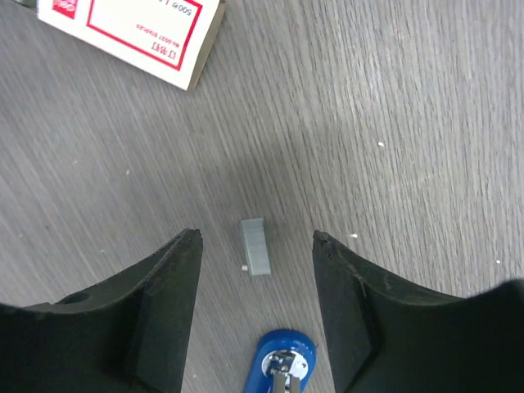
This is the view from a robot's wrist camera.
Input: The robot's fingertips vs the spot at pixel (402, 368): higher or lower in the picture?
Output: Higher.
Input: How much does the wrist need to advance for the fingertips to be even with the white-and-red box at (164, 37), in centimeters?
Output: 5.0
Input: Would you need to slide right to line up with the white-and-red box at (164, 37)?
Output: No.
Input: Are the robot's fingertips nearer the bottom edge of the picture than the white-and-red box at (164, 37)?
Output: Yes.
